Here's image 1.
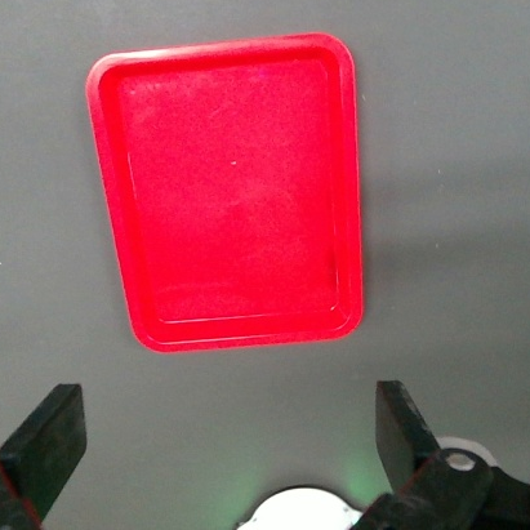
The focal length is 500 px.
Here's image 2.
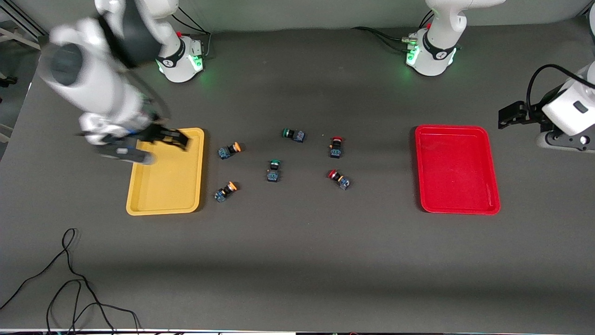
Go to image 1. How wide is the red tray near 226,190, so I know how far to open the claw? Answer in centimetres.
about 26.9 centimetres
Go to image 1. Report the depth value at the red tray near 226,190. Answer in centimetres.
about 54.8 centimetres
